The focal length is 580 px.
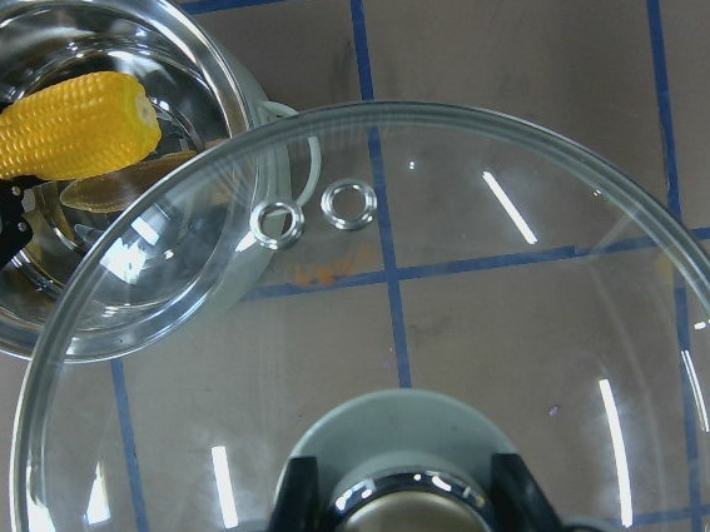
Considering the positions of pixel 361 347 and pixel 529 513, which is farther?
pixel 361 347

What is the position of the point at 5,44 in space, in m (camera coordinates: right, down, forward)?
(-0.227, -0.144, 0.378)

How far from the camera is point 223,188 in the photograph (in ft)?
0.67

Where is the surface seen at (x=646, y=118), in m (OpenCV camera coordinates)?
(0.235, -0.119, 0.462)

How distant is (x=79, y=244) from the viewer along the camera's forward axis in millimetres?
445

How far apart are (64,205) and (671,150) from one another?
47.8 cm

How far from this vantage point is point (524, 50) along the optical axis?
461 mm

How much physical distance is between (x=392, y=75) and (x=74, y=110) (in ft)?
0.78

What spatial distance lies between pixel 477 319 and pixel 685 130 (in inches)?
8.91

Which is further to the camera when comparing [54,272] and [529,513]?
[54,272]

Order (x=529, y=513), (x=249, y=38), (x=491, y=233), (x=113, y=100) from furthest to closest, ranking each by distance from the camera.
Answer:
(x=249, y=38) → (x=491, y=233) → (x=113, y=100) → (x=529, y=513)

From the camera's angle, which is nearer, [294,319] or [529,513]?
[529,513]

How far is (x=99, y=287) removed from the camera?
0.20 meters

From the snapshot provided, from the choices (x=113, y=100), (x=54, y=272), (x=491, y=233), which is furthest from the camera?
(x=54, y=272)

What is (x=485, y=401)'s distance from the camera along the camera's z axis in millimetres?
465

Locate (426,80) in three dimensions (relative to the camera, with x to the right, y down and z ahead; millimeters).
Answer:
(57, -149, 465)

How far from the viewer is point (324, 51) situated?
1.528 feet

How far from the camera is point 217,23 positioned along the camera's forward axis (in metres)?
0.47

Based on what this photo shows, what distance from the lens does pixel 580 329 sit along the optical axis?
435 millimetres

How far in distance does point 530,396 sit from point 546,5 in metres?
0.31

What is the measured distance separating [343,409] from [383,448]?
15mm

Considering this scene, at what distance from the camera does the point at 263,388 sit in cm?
43.5

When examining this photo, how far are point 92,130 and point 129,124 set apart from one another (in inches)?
0.89
